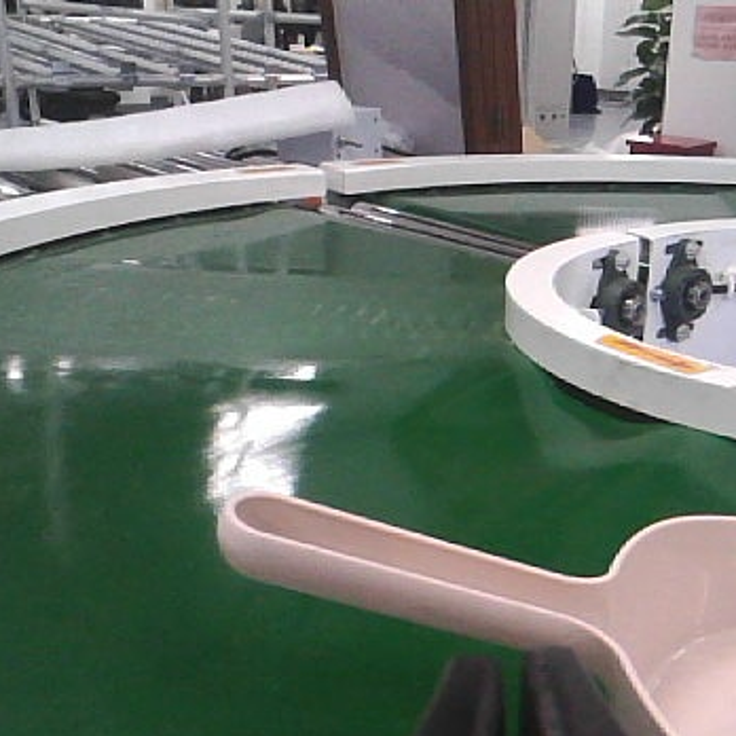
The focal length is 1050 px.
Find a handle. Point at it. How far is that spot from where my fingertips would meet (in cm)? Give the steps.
Where the fingertips would meet: at (506, 723), depth ≈ 12.0 cm
Handle: at (311, 548), depth ≈ 31.2 cm
Forward = object depth − fingertip depth = 31.2 − 12.0 = 19.2 cm
Right of the fingertips ≈ -5.7 cm
Down from the fingertips ≈ -0.4 cm
Straight-line distance = √(forward² + right² + down²) = √(19.2² + (-5.7)² + (-0.4)²) = 20.0 cm
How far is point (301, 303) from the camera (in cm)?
89.4
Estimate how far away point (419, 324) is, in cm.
84.9
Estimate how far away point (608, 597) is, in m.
0.338
